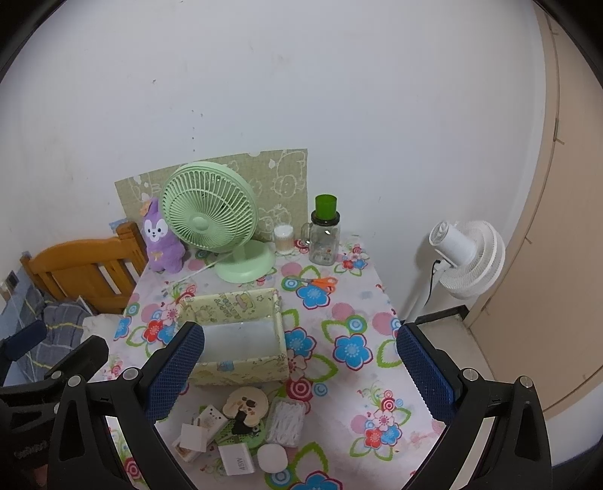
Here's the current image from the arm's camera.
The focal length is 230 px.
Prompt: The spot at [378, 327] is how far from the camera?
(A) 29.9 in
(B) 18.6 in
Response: B

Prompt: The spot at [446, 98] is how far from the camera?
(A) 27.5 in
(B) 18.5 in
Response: B

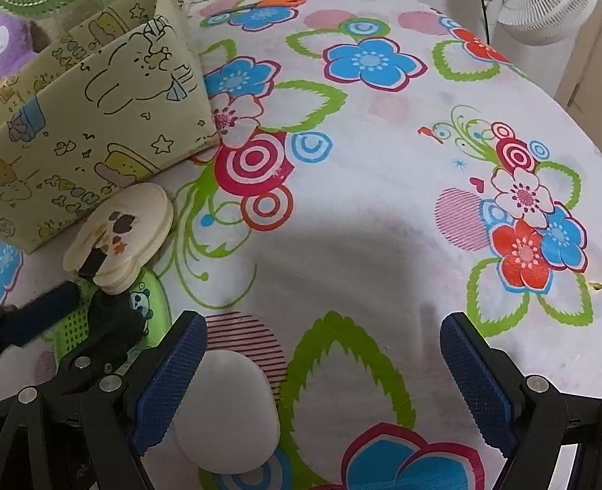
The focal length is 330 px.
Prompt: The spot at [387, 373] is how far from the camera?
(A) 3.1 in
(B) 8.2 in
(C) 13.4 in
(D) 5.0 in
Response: D

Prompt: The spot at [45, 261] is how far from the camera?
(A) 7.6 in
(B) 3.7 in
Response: A

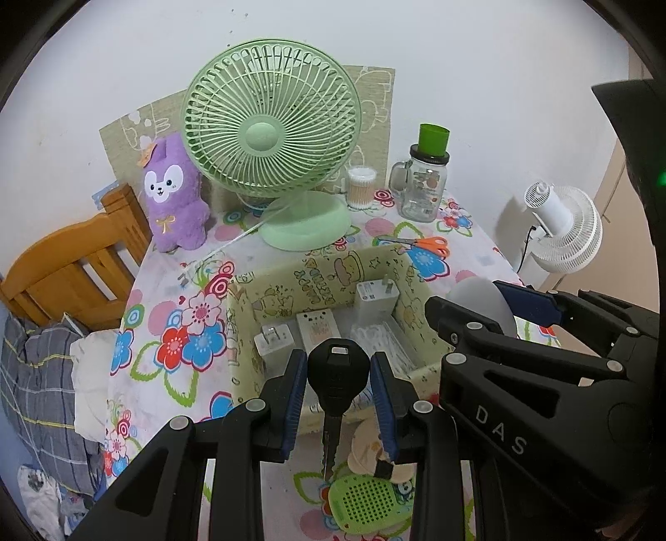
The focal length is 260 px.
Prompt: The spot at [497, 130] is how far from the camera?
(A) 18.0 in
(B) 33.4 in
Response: A

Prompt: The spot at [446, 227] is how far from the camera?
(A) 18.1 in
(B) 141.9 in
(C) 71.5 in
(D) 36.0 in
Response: A

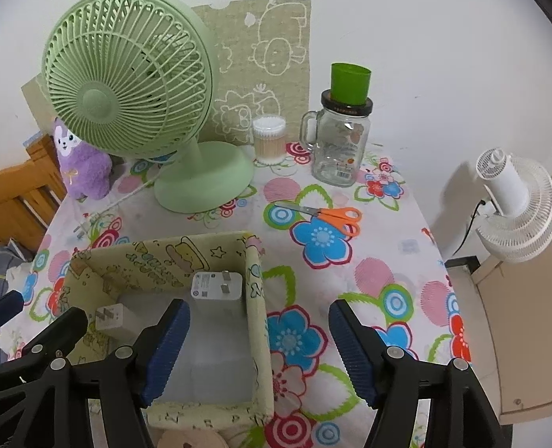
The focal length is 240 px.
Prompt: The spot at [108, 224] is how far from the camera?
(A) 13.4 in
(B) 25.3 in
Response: A

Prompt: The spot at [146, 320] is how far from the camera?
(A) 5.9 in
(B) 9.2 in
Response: B

